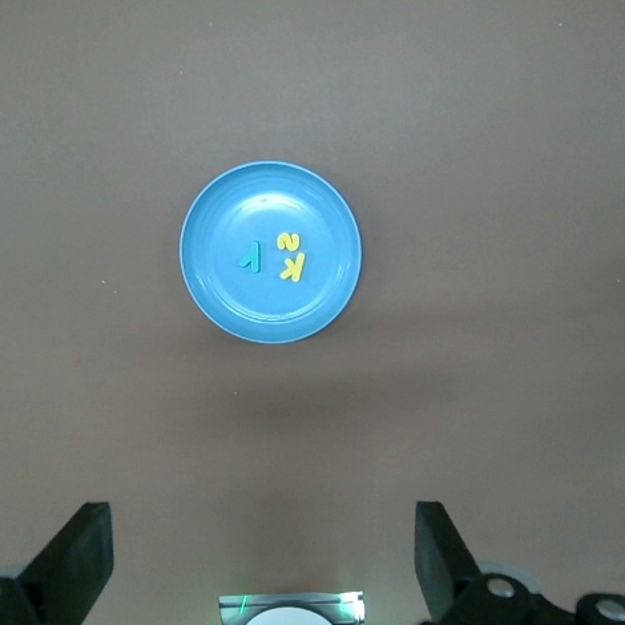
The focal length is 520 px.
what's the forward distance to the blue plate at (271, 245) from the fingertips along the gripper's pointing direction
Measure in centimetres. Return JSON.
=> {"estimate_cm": 42.2}
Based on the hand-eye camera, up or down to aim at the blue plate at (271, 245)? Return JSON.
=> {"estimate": "up"}
